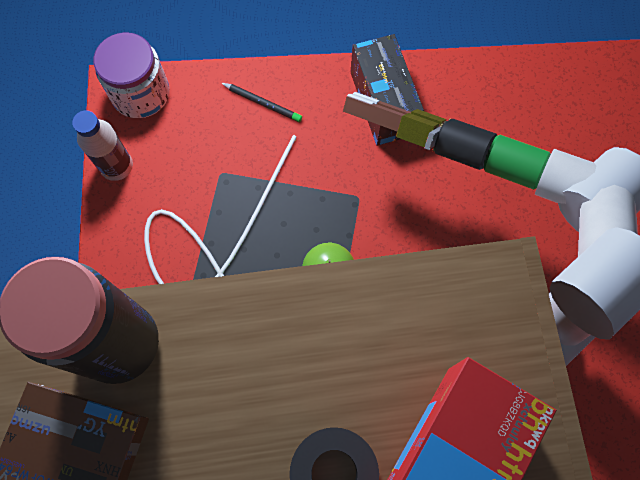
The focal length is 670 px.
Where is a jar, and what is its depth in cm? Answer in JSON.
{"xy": [131, 75], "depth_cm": 88.9}
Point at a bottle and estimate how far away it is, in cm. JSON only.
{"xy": [102, 146], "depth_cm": 85.6}
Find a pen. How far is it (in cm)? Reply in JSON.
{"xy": [263, 102], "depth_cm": 97.3}
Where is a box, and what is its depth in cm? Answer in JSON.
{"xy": [383, 79], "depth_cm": 91.2}
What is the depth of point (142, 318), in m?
0.465
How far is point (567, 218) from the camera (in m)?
0.747
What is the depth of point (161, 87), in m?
0.944
